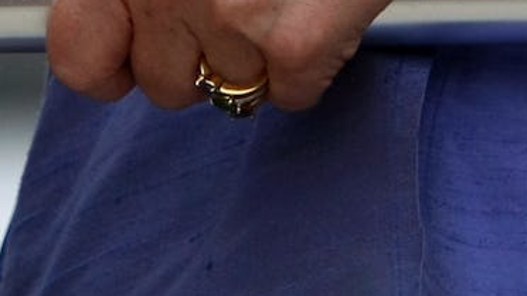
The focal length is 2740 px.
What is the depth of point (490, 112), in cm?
75.4
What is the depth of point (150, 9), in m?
0.744
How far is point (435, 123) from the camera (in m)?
0.753
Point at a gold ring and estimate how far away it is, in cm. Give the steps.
Position in the image: (230, 92)
Opposite edges: (196, 78), (258, 105)
Size in the image = sqrt((258 - 196)^2 + (105 - 78)^2) = 68 px
Physical size ≈ 1.9 cm
Distance = focal length * physical size / size in the image = 2740 * 1.9 / 68 = 76.6 cm
